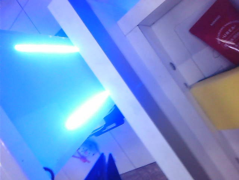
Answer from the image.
- Which is nearer in depth, the shiny red packet at (220,26) or the drawer at (150,101)?
A. the shiny red packet B. the drawer
- B. the drawer
- Is the point at (233,124) more remote from the camera than the point at (197,82)?
A. No B. Yes
- A. No
- What depth does the camera see the cleaning sponge at (218,101) at?
A. 21.1 centimetres B. 85.6 centimetres C. 172.5 centimetres D. 42.5 centimetres
- A. 21.1 centimetres
- Let me know whether the point at (195,140) is farther from the camera than 10 centimetres.
A. Yes B. No
- A. Yes
